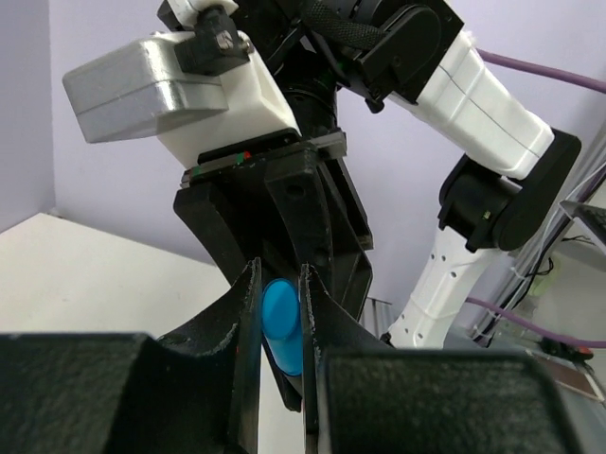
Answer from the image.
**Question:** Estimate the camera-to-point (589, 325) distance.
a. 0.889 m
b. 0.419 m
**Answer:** a

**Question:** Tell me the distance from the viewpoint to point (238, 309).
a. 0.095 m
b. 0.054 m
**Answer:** a

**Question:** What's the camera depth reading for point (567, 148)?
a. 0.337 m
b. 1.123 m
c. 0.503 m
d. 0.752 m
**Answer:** a

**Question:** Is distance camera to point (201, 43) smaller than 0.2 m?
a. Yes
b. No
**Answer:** a

